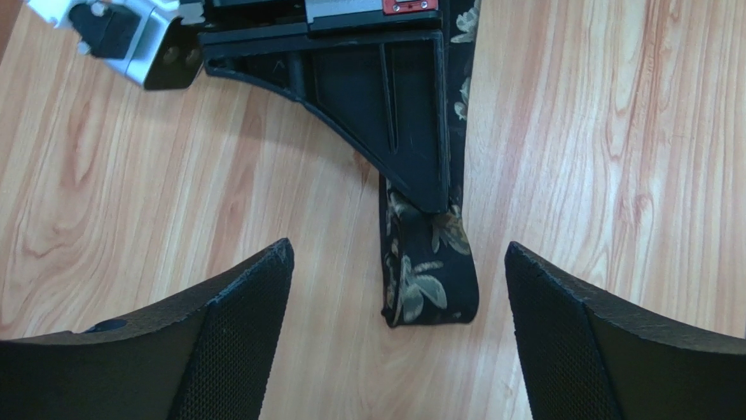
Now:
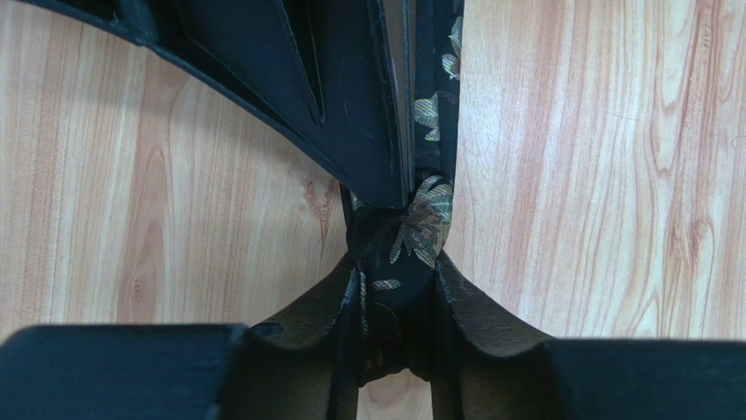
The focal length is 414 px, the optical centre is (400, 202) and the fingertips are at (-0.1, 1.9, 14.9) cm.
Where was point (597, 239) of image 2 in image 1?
[562, 202]
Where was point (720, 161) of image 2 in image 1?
[659, 152]
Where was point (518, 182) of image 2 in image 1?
[505, 157]
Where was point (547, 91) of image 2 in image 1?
[530, 95]
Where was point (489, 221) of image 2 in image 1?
[482, 182]
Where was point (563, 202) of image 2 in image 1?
[537, 173]
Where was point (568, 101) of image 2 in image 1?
[544, 103]
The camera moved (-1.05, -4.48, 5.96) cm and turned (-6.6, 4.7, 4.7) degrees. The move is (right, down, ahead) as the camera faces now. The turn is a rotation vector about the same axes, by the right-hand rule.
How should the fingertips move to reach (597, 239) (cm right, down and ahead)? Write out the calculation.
Match in image 1: (562, 202)
Lens distortion: small
With the camera's turn undone = (562, 202) rotated by (6.6, -4.7, -4.7) degrees = (523, 143)
Shift in y = 143 - 239 = -96 px
Pixels from centre = 143 - 202 = -59 px
Depth = (focal length * move down - pixels from centre * move ahead) / shift = (414 * (-4.48) - (-59) * 5.96) / (-96) = (-1854.72 - (-351.64)) / (-96) = -1503.08 / (-96) = 15.7 cm
Right of the camera = (x - centre x) * depth / focal length = (597 - 400) * 15.7 / 414 = 7.5 cm
Down from the camera = (y - centre y) * depth / focal length = (239 - 202) * 15.7 / 414 = 1.4 cm
From the fingertips = (right, down, depth) - fingertips = (7.5, 1.4, 15.7) - (-0.1, 1.9, 14.9) = (7.6, -0.5, 0.8) cm
Is that point where the fingertips would close? no
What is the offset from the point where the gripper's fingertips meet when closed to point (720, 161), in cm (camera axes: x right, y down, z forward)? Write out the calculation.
Match in image 1: (659, 152)
Lens distortion: small
With the camera's turn undone = (659, 152) rotated by (6.6, -4.7, -4.7) degrees = (613, 87)
Shift in x = 613 - 720 = -107 px
Pixels from centre = 613 - 400 = 213 px
Depth = (focal length * move right - pixels from centre * move ahead) / shift = (414 * (-1.05) - 213 * 5.96) / (-107) = (-434.7 - 1269.48) / (-107) = -1704.18 / (-107) = 15.9 cm
Right of the camera: about 12.5 cm
Down from the camera: about -1.6 cm
From the fingertips = (right, down, depth) - fingertips = (12.5, -1.6, 15.9) - (-0.1, 1.9, 14.9) = (12.6, -3.5, 1.0) cm
Is that point where the fingertips would close? no
